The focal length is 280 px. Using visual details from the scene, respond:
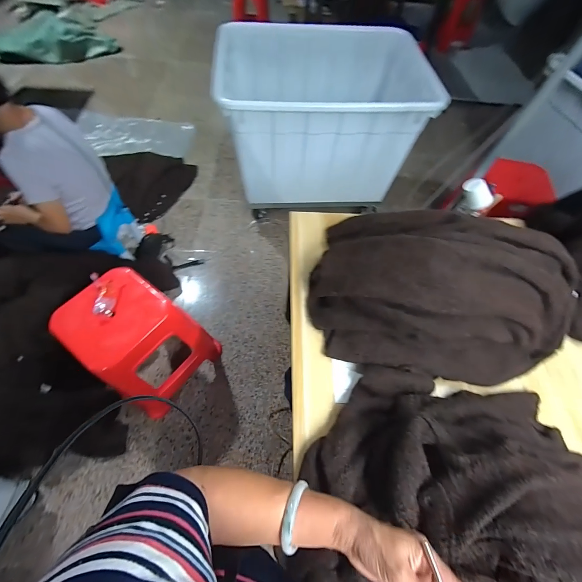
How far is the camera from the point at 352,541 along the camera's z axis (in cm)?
30.5

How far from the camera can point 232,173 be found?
2.03m

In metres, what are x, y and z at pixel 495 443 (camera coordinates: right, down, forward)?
(0.355, 0.264, 0.483)

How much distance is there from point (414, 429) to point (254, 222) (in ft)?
4.93

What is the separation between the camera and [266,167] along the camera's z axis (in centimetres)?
136.7

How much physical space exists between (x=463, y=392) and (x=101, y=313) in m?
1.05

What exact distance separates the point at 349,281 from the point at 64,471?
1333 millimetres

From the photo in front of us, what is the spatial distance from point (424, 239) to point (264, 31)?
1.65 m

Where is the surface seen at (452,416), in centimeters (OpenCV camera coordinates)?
(31.1, 24.2, 53.4)

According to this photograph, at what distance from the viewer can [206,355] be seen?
1275 mm

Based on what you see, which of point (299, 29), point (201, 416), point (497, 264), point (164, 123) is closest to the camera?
point (497, 264)

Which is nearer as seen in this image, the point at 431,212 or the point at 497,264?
the point at 497,264

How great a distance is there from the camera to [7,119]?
921 millimetres

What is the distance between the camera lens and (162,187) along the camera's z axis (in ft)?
5.85

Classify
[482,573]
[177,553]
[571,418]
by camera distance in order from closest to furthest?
[177,553] < [482,573] < [571,418]

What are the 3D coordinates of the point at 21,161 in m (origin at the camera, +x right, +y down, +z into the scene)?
(-0.891, -0.429, 0.921)

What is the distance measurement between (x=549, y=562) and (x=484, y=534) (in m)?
0.07

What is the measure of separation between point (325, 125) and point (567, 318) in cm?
106.9

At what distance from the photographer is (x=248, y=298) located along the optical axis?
1.50 m

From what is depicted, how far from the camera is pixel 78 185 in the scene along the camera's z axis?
3.577ft

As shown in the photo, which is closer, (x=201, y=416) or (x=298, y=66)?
(x=201, y=416)

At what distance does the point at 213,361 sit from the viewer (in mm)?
1320

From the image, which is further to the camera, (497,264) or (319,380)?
(319,380)
